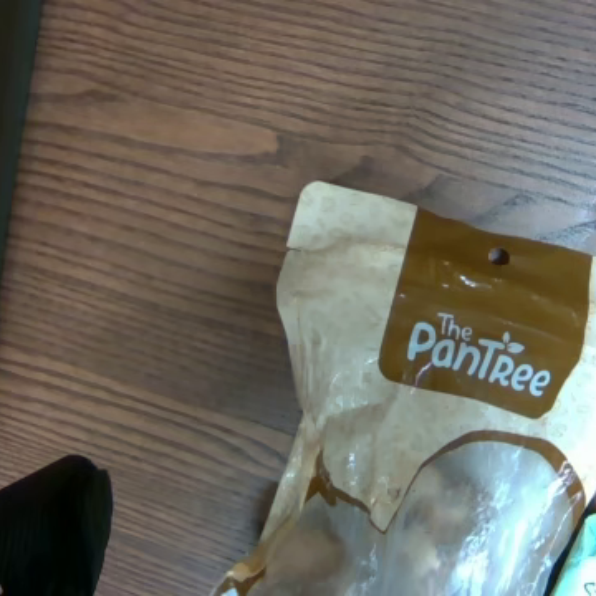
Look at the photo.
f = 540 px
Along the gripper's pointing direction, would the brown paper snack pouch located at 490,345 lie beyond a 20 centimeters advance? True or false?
False
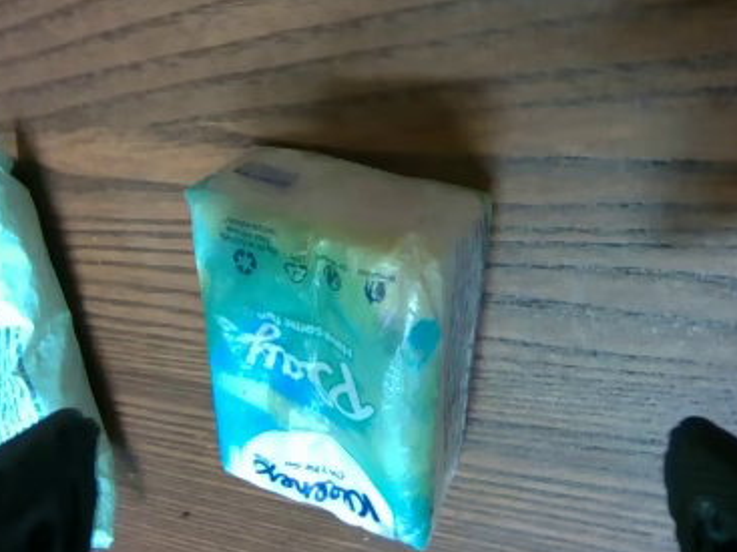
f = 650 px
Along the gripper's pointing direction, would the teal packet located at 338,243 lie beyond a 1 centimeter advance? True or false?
True
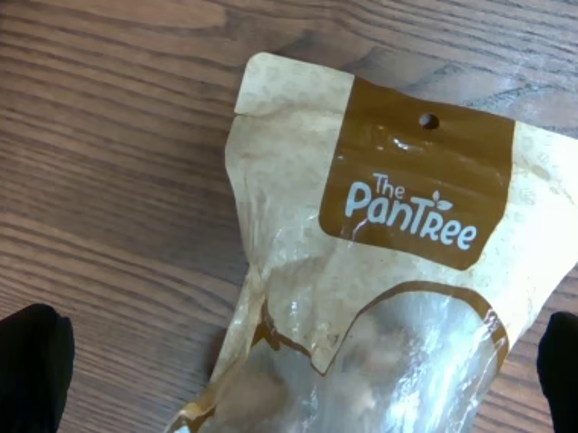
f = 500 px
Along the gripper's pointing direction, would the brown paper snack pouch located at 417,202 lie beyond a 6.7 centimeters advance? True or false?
True
